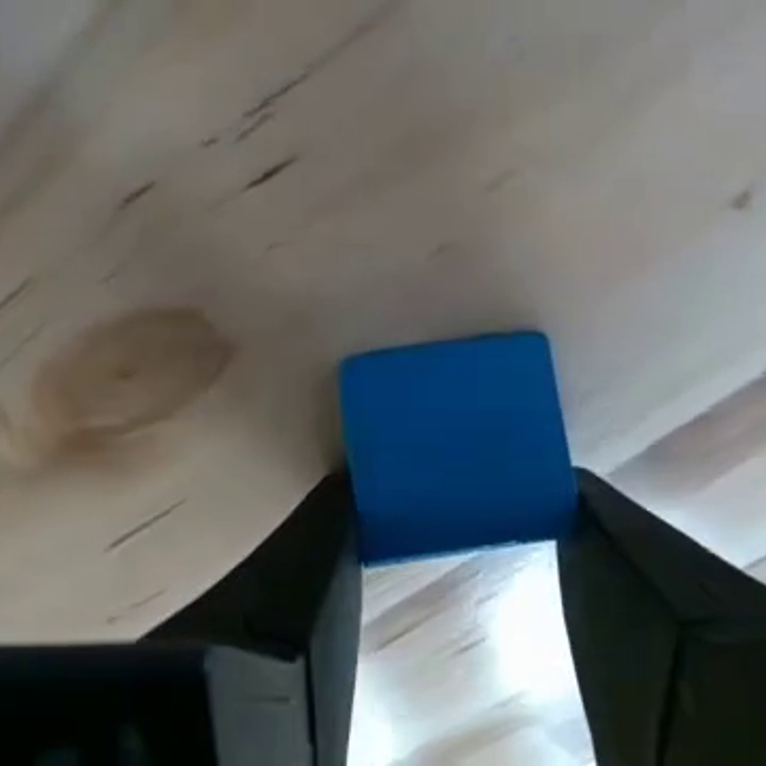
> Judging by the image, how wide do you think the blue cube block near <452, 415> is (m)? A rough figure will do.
0.03 m
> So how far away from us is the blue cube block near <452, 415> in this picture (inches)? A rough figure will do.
4 in
